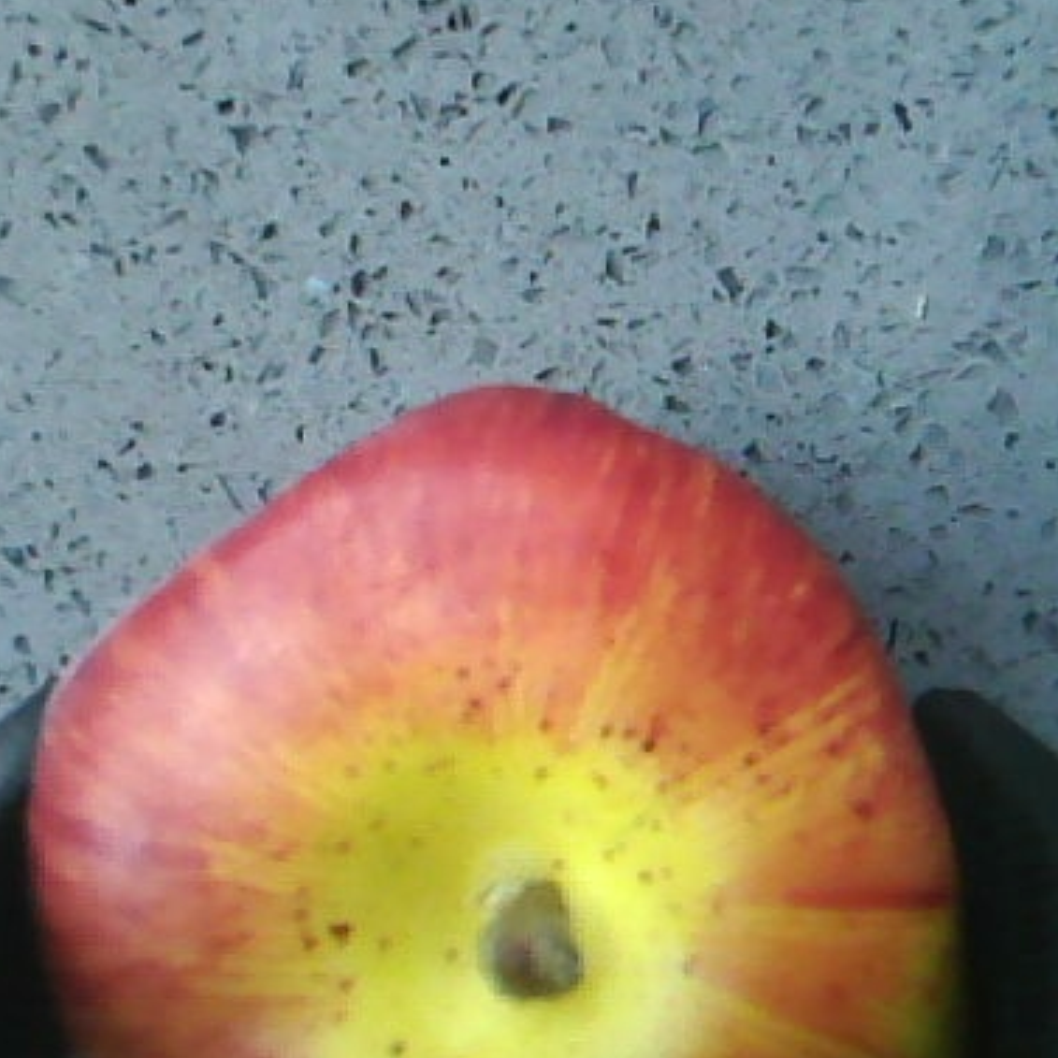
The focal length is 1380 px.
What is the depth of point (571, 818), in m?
0.087
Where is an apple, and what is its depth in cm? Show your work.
Location: (489, 818)
Edge pixels: (37, 771), (927, 771)
Span in pixels = 927 - 37 = 890 px
Actual span ≈ 5.8 cm
Distance from the camera = focal length · actual span / span in pixels = 1380 · 5.8 / 890 = 9.0 cm
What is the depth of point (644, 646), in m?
0.087
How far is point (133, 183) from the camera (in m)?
0.155
